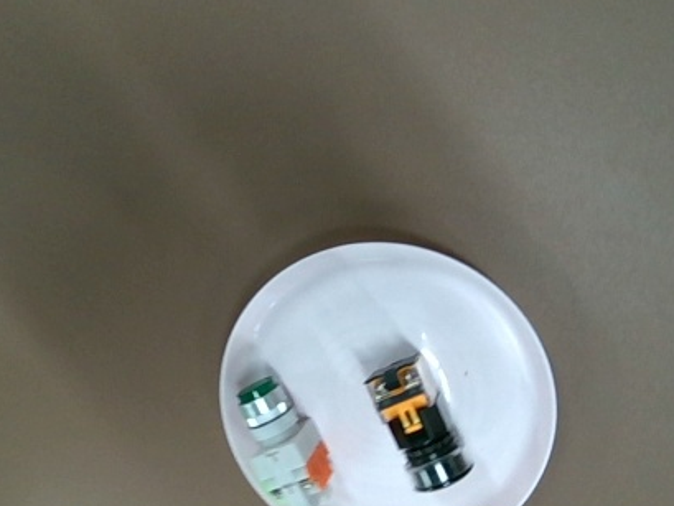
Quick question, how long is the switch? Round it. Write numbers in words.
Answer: Seven centimetres.
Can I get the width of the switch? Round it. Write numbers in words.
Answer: Three centimetres.
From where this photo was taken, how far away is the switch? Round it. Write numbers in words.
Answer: Thirty-three centimetres.
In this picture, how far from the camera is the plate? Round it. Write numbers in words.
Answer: Thirty-four centimetres.
